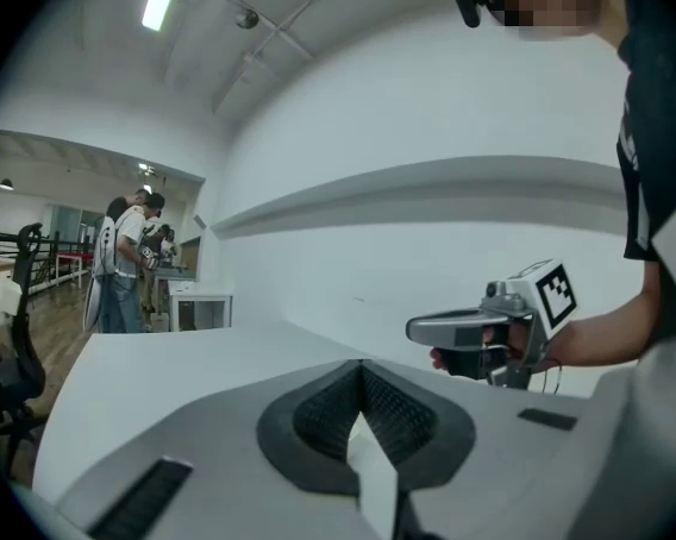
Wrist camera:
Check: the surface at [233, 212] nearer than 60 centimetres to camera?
no

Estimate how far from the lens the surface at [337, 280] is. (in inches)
34.9 inches

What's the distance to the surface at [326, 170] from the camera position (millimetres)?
762 millimetres

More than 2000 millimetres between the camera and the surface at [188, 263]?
yes

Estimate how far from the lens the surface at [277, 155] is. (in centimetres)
108.6 centimetres

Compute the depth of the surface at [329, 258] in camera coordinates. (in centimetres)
92.9 centimetres

